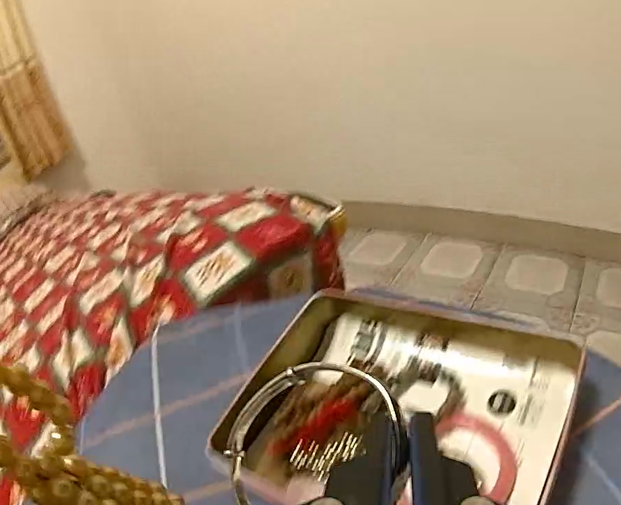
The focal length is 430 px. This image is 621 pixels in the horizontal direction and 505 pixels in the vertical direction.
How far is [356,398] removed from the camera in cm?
24.7

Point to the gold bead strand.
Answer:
(88, 491)

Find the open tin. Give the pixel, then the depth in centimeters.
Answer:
(554, 401), 21.9 centimeters

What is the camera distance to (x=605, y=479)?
6.59 inches

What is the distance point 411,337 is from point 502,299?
3.237 ft

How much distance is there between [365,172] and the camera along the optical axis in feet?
5.099

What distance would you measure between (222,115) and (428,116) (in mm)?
931

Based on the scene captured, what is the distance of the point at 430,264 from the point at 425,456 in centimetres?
135.6

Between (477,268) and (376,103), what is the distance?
0.641 meters

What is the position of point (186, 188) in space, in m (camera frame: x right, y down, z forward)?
(-0.696, -0.367, 2.290)

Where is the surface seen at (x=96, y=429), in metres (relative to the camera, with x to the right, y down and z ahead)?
(-0.208, 0.152, 0.338)

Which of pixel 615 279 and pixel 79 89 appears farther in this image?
pixel 79 89

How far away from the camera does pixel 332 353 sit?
32.0cm

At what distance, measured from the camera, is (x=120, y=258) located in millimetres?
654

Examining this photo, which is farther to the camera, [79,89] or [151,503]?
[79,89]

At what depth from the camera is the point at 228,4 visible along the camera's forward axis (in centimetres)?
142.3

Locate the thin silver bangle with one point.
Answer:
[265, 397]

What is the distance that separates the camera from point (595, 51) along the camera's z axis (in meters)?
0.843

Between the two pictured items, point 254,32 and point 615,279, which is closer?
point 615,279

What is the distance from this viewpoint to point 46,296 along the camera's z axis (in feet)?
2.287
